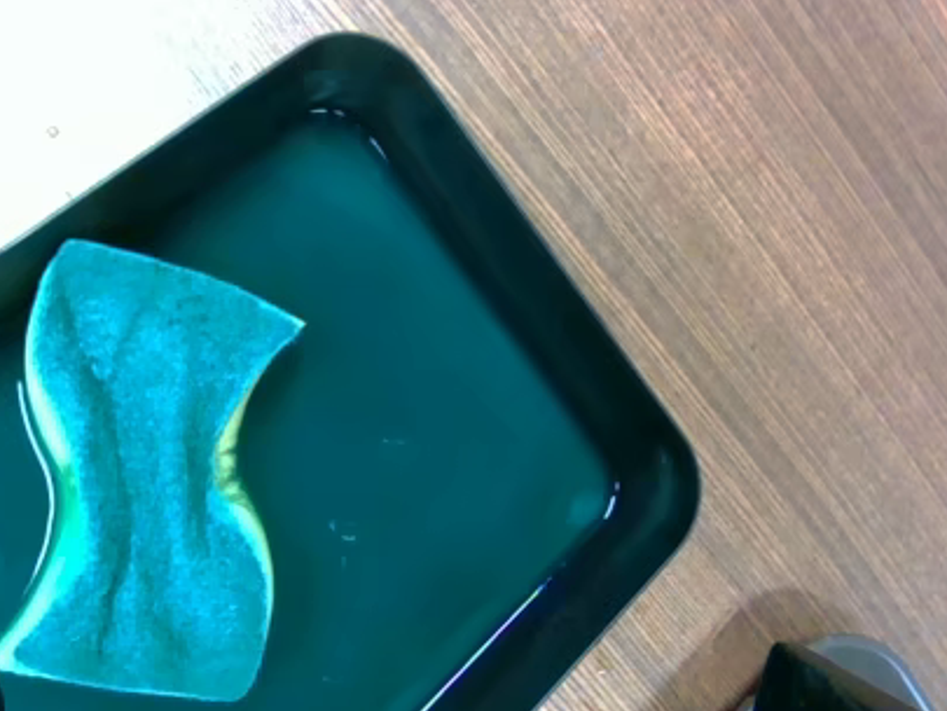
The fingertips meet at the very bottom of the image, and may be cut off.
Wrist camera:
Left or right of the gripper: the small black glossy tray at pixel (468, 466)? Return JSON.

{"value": "right"}

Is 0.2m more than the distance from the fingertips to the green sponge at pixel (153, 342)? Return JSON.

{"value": true}

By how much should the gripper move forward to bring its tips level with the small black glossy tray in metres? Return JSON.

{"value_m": 0.154}

